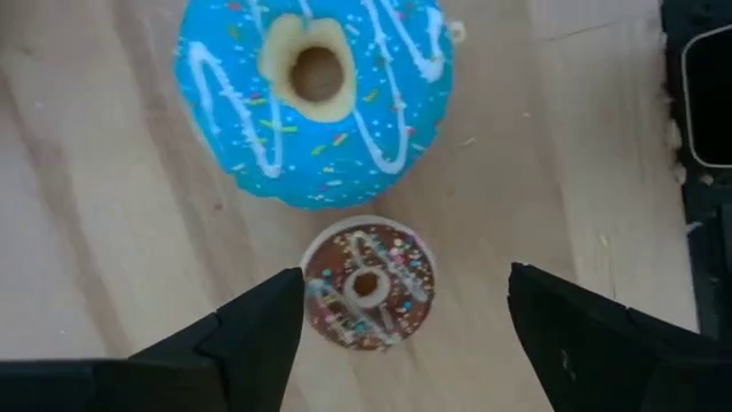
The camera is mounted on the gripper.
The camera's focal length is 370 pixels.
If this photo were flipped upside down, would the tiny brown donut seen at x=368, y=284 appear below the larger blue donut seen at x=315, y=96? -> no
Reading the picture as a north-up map, is the larger blue donut seen at x=315, y=96 further south than the tiny brown donut seen at x=368, y=284? -> no
